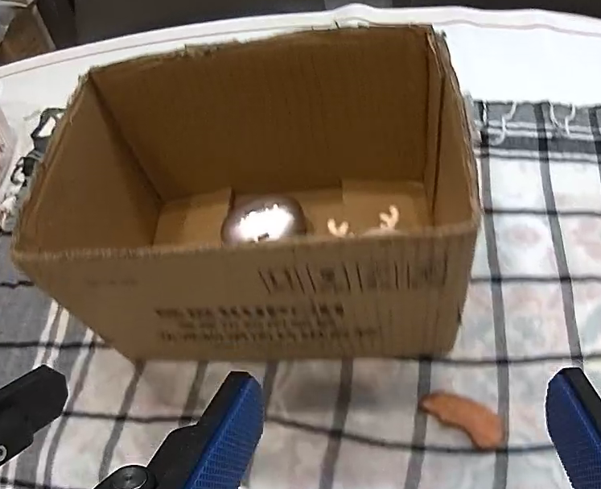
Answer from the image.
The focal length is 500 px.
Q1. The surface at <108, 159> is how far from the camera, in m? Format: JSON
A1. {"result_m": 0.329}

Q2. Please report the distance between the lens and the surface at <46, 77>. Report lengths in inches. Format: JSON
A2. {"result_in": 24.5}

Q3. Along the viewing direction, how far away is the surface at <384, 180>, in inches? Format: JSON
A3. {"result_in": 14.8}

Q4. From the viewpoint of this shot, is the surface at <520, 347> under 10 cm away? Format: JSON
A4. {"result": false}

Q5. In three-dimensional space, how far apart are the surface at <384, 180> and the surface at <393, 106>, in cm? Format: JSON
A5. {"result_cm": 7.5}

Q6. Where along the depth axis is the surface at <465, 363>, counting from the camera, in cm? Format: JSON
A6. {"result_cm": 30.1}

